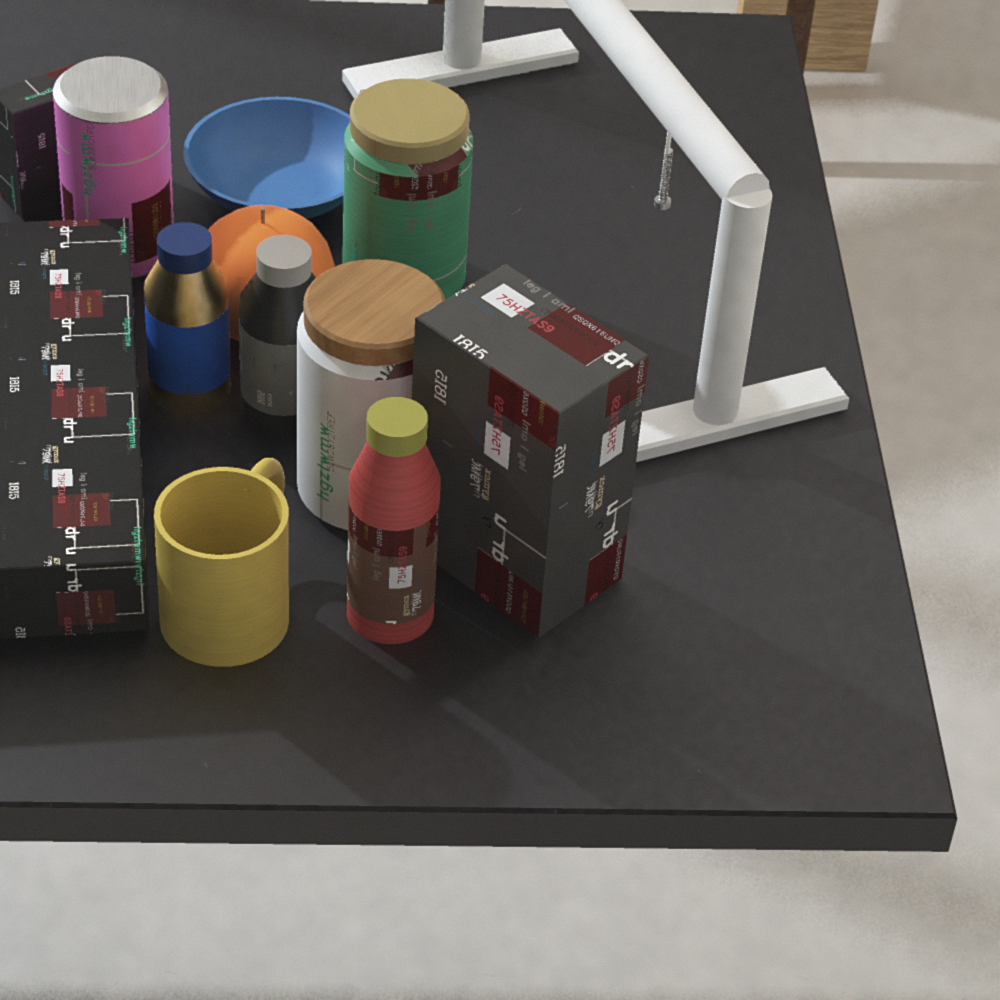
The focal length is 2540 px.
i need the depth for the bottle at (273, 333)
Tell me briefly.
About 139 centimeters from the camera.
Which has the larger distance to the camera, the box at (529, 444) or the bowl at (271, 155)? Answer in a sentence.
The more distant is the bowl.
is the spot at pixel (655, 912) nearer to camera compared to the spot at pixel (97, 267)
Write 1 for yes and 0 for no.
0
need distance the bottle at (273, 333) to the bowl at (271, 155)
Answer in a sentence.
It comes to 27 centimeters.
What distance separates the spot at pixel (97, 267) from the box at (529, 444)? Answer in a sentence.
The distance is about 34 centimeters.
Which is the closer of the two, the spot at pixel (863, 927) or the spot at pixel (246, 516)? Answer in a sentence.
The spot at pixel (246, 516) is closest.
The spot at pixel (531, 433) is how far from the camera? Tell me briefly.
Approximately 125 centimeters.
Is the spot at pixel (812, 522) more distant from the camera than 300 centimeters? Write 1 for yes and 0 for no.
0
